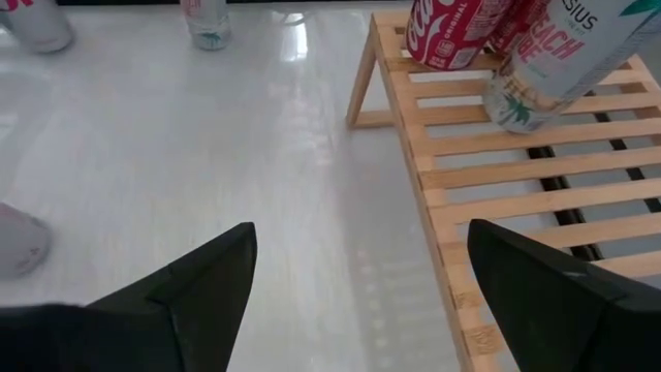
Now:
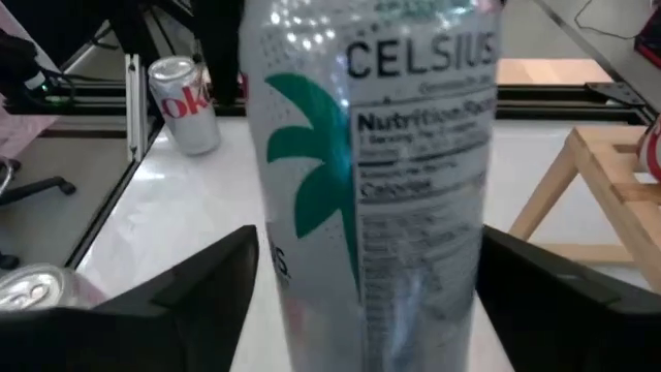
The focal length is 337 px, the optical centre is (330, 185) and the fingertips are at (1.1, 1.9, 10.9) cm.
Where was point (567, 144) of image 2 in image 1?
[370, 28]
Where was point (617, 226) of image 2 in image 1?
[387, 93]
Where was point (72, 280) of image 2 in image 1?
out of view
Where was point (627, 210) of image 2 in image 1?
[390, 78]
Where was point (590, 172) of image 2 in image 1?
[378, 50]
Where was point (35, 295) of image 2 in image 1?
out of view
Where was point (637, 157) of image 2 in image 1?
[405, 37]
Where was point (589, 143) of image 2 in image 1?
[379, 26]
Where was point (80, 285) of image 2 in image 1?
out of view
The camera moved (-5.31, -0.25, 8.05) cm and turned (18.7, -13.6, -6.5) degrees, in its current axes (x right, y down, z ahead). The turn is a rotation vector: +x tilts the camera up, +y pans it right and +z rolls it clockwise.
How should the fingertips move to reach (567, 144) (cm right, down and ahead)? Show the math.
In image 1: (370, 28)
Lens distortion: small
With the camera's turn undone = (370, 28) rotated by (-18.7, 13.6, 6.5) degrees = (459, 152)
Parallax in x = 459 − 567 = -108 px
Pixels from centre = 459 − 330 = 129 px
Depth = (focal length × move right − pixels from centre × move ahead) / parallax = (337 × (-5.31) − 129 × 8.05) / (-108) = (-1789.47 − 1038.45) / (-108) = -2827.92 / (-108) = 26.2 cm
Right of the camera ≈ 18.7 cm
Down from the camera ≈ -3.3 cm
Offset = (right, down, depth) − fingertips = (18.7, -3.3, 26.2) − (1.1, 1.9, 10.9) = (17.6, -5.2, 15.3) cm
Is that point where the fingertips would close? no
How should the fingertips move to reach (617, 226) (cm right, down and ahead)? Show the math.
In image 1: (387, 93)
Lens distortion: small
With the camera's turn undone = (387, 93) rotated by (-18.7, 13.6, 6.5) degrees = (476, 215)
Parallax in x = 476 − 617 = -141 px
Pixels from centre = 476 − 330 = 146 px
Depth = (focal length × move right − pixels from centre × move ahead) / parallax = (337 × (-5.31) − 146 × 8.05) / (-141) = (-1789.47 − 1175.3) / (-141) = -2964.77 / (-141) = 21.0 cm
Right of the camera ≈ 18.1 cm
Down from the camera ≈ 2.6 cm
Offset = (right, down, depth) − fingertips = (18.1, 2.6, 21.0) − (1.1, 1.9, 10.9) = (17.0, 0.7, 10.1) cm
Is that point where the fingertips would close? no
